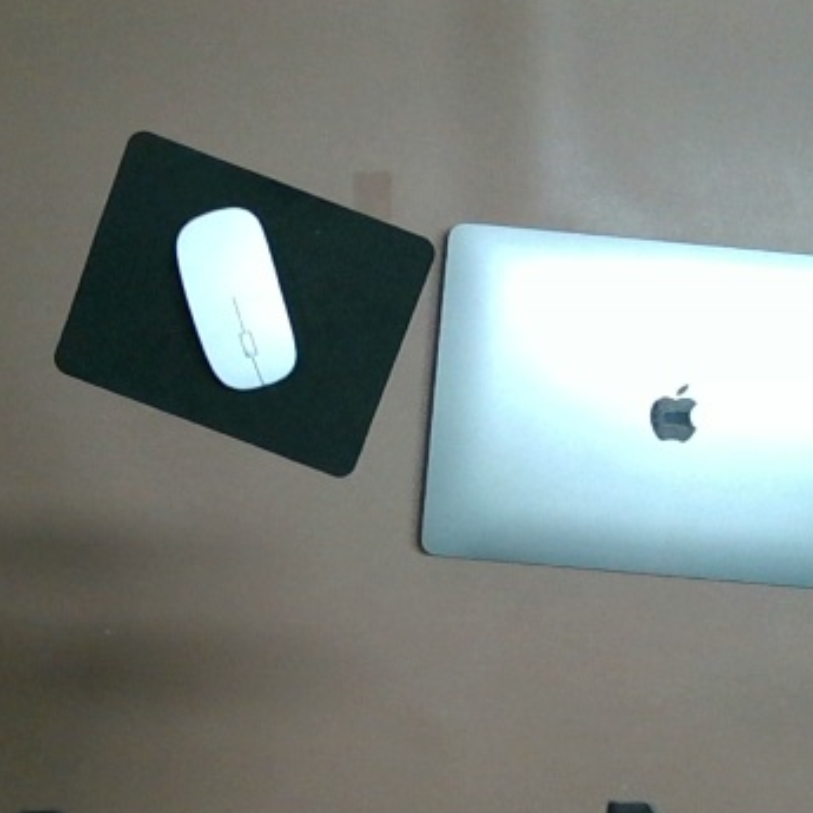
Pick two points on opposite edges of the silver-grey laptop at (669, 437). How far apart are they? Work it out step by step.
Physical span ≈ 20.7 cm
Edge pixels: (657, 570), (687, 247)
Span in the image = √((687 − 657)² + (570 − 247)²) = 324 px
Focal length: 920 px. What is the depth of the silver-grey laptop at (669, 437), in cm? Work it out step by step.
Depth = focal length × physical span ÷ span in the image = 920 × 20.7 ÷ 324 = 58.8 cm
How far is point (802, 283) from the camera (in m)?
0.57
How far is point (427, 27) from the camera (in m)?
0.56
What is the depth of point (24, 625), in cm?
61.0
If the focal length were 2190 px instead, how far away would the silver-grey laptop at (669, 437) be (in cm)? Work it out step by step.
Depth = focal length × physical span ÷ span in the image = 2190 × 20.7 ÷ 324 = 139.9 cm
